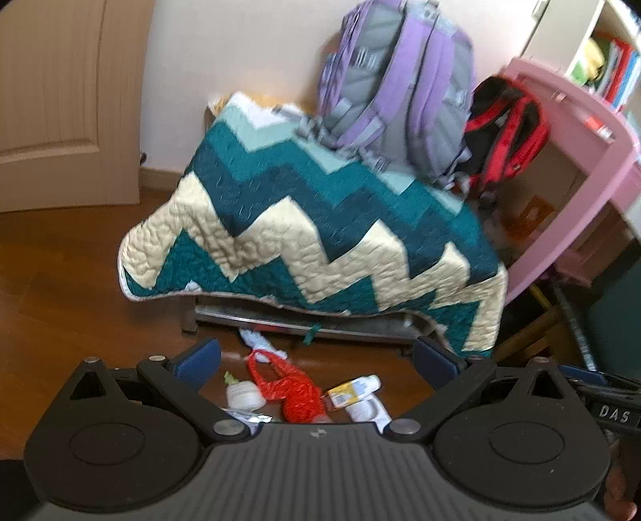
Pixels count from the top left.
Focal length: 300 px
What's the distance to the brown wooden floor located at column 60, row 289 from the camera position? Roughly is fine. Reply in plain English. The brown wooden floor located at column 60, row 289 is at a depth of 558 mm.
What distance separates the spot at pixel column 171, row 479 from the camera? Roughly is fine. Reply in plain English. Along the camera's viewing axis, the spot at pixel column 171, row 479 is 40 mm out.
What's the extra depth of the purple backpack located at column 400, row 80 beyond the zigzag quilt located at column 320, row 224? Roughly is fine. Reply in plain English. The front-to-back separation from the zigzag quilt located at column 320, row 224 back to the purple backpack located at column 400, row 80 is 98 mm.
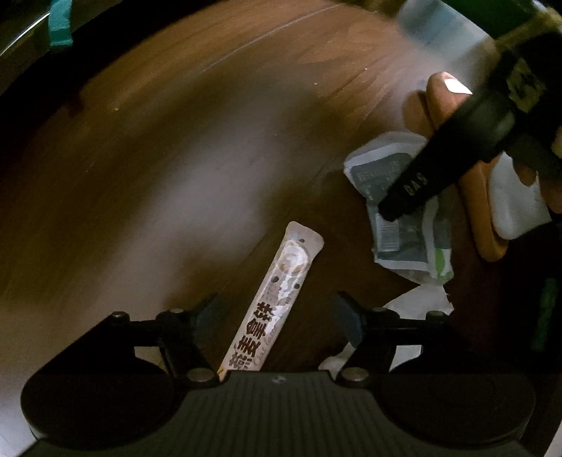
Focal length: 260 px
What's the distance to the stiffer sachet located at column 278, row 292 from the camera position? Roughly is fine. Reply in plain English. The stiffer sachet located at column 278, row 292 is at a depth of 197 mm.
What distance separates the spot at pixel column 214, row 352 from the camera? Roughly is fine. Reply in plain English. Along the camera's viewing axis, the spot at pixel column 214, row 352 is 178 mm out.
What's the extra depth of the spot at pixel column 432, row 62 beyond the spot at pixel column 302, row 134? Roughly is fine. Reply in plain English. The front-to-back separation from the spot at pixel column 302, row 134 back to the spot at pixel column 432, row 62 is 98 mm.
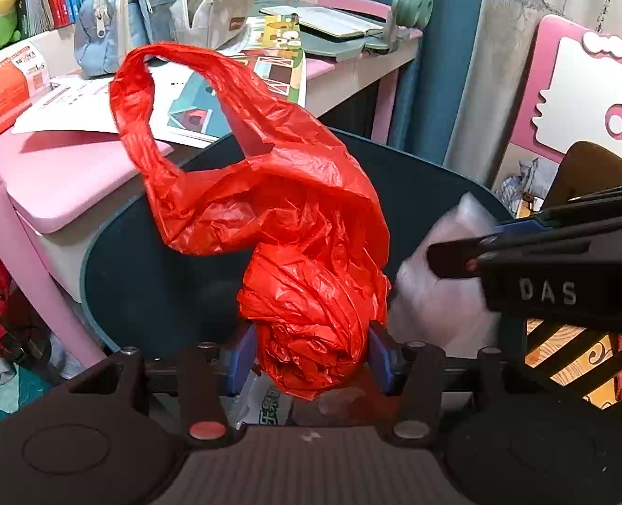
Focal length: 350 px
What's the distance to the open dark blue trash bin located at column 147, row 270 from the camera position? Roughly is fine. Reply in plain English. The open dark blue trash bin located at column 147, row 270 is at a depth of 204 mm.
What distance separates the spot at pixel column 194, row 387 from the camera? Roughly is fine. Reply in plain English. Along the camera's viewing axis, the spot at pixel column 194, row 387 is 75 mm out.
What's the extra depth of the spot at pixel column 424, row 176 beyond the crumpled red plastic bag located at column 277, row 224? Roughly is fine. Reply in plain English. The front-to-back separation from the crumpled red plastic bag located at column 277, row 224 back to the spot at pixel column 424, row 176 is 103 mm.
